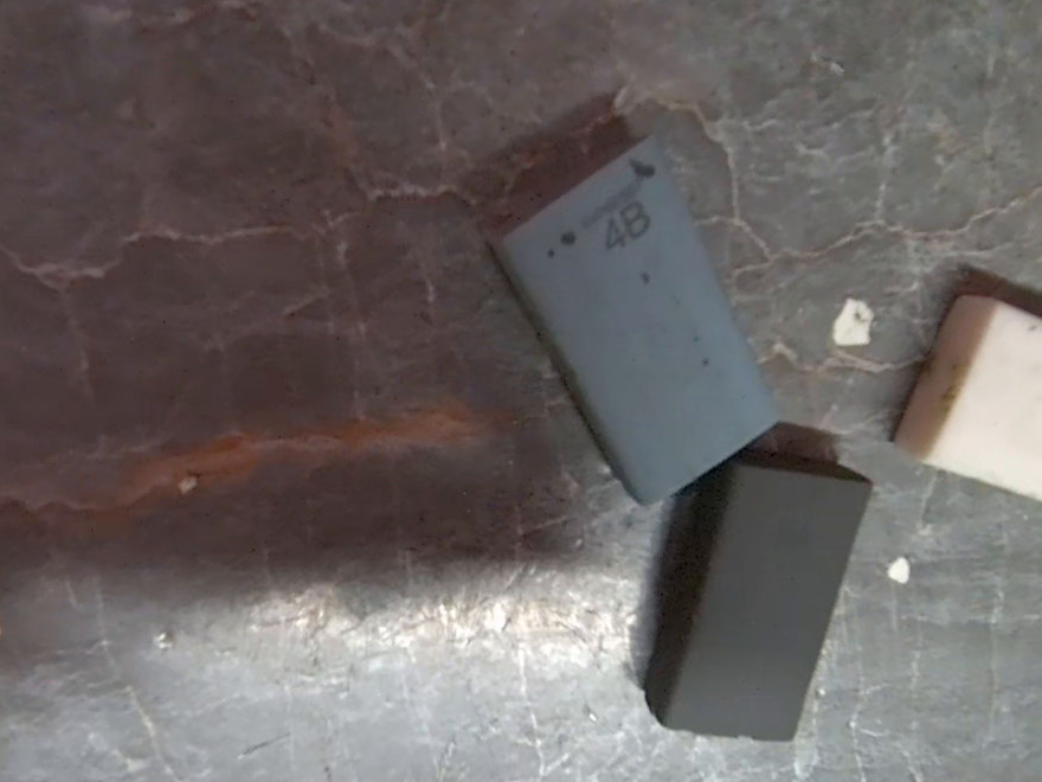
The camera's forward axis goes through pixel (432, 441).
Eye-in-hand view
Measured from the camera, what are the coordinates of the pale blue rectangular eraser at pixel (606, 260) along x right, y down, z forward? Please use inches.
(1.0, -0.9, 4.3)
